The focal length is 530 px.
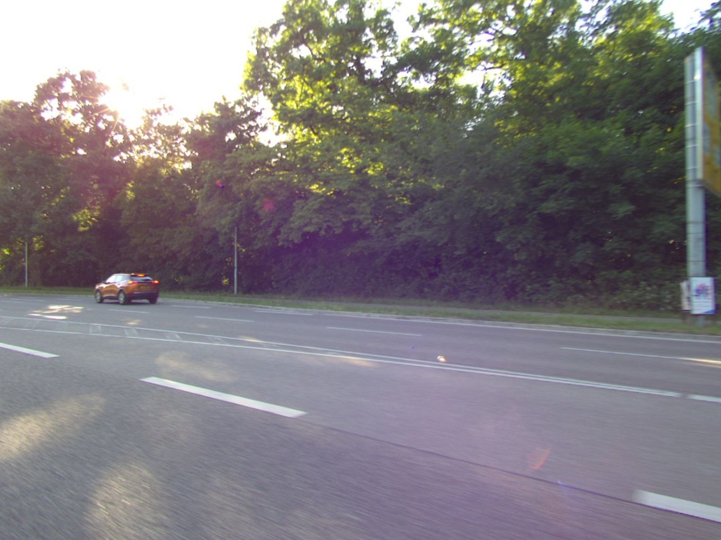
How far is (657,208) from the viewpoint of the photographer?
18.9m

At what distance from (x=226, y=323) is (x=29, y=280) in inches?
2003

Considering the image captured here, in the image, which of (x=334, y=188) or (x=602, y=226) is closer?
(x=602, y=226)

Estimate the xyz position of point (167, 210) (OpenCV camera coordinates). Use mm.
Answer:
(-13814, -4113, 36600)

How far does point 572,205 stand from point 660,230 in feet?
9.17

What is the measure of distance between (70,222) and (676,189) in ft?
120

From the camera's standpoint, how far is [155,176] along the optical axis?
37.0 m

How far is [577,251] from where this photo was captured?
64.4 ft

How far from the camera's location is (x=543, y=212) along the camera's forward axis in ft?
62.5

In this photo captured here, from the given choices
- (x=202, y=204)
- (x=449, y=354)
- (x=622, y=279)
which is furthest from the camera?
(x=202, y=204)

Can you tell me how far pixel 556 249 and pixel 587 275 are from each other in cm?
133

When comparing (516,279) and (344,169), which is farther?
(344,169)

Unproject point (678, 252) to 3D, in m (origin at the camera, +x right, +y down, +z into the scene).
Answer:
(10.86, -0.60, 19.18)

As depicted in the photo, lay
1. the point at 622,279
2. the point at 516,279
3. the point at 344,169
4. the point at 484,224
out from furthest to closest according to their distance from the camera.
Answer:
1. the point at 344,169
2. the point at 484,224
3. the point at 516,279
4. the point at 622,279

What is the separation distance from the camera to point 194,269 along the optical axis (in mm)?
39034

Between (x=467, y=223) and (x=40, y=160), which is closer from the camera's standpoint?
(x=467, y=223)

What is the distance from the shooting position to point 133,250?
41374mm

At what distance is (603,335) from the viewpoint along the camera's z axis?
43.0ft

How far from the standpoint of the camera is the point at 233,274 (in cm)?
3710

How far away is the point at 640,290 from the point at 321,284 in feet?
48.1

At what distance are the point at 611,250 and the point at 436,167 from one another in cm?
904

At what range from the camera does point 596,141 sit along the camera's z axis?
62.3 feet

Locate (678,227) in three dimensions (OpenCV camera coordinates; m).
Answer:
(9.56, -1.26, 16.87)
